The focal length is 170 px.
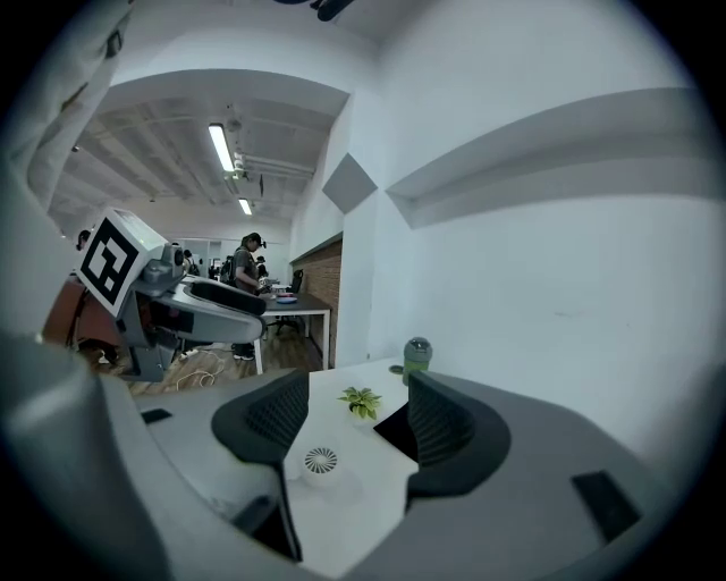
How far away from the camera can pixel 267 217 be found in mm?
4135

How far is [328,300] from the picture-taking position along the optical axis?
1915 mm

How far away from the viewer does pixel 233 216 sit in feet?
12.248

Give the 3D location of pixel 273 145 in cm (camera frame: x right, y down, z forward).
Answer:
(-132.8, -208.5, 195.7)

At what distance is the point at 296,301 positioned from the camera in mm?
2001

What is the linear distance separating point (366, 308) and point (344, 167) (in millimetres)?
638

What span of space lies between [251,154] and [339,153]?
2.426 meters

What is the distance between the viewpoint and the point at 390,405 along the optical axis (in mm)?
400

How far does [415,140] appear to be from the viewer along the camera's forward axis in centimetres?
49.0

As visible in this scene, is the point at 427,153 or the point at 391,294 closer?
the point at 427,153

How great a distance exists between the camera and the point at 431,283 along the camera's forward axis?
651 mm

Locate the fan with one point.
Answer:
(320, 460)

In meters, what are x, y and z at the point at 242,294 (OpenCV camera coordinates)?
(-0.160, 0.011, 0.199)

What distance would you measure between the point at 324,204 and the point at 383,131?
1168 millimetres

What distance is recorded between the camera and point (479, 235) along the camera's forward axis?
475 millimetres

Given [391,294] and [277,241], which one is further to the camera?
[277,241]

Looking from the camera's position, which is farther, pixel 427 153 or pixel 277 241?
pixel 277 241

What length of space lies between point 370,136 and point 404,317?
846 mm
